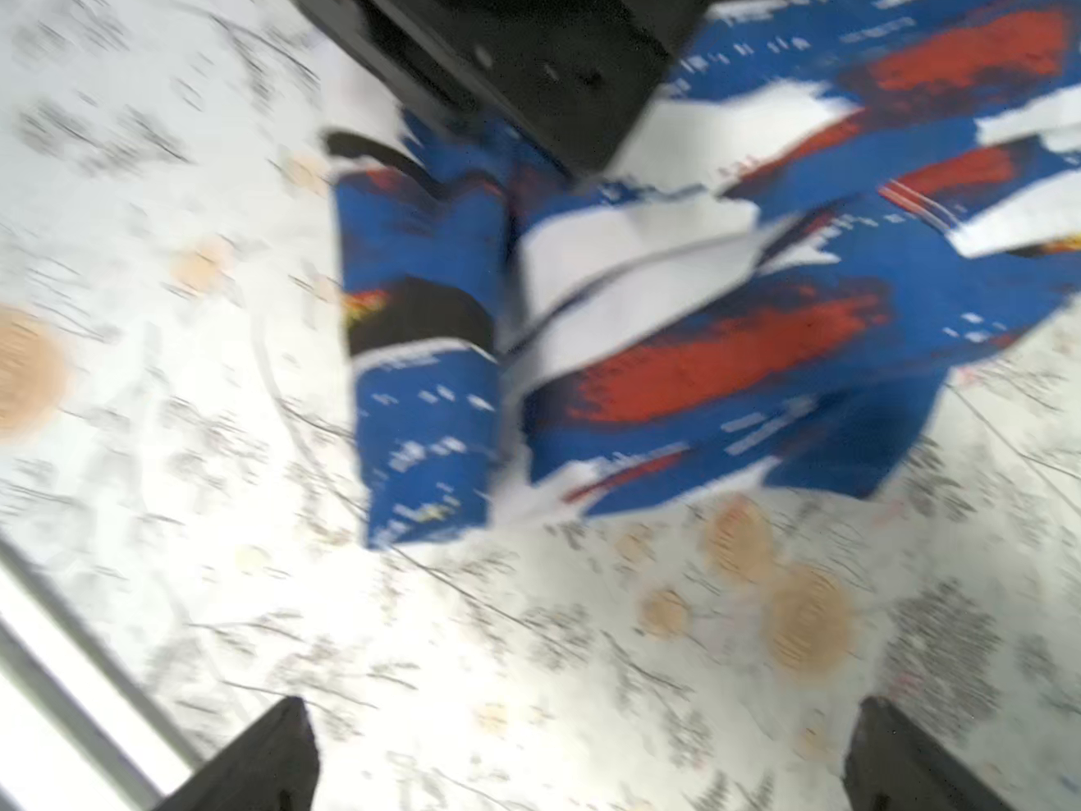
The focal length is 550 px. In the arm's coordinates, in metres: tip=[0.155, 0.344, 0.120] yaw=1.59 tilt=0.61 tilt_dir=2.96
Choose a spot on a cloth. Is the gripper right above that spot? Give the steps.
Cloth: at (931, 140)
Spot straight below the gripper: (545, 602)
Offset right in the image ≈ 0.149 m
Offset up in the image ≈ 0.167 m
Image right, in the arm's axes = (cos(yaw), sin(yaw)) = (cos(1.59), sin(1.59)) = (-0.019, 1.000)
Image up, in the arm's axes = (-sin(yaw), cos(yaw)) = (-1.000, -0.019)
Move = offset right * image right + offset up * image up = 0.149 * (-0.019, 1.000) + 0.167 * (-1.000, -0.019) = (-0.170, 0.146) m
New position = tip + move = (0.155, 0.344) + (-0.170, 0.146) = (-0.015, 0.490) m
Distance to move = sqrt((-0.170)^2 + 0.146^2) = 0.224 m
Lined up (within 0.02 m)? 0.224 >= 0.02, so no
